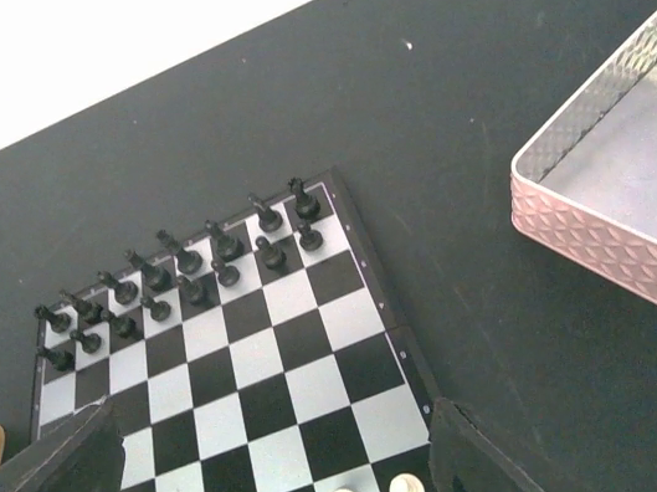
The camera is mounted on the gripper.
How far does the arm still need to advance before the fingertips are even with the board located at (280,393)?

Approximately 15.0 cm

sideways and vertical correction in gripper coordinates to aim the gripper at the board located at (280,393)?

0.5 cm right, 12.1 cm down

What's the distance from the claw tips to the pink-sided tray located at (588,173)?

Approximately 28.5 cm

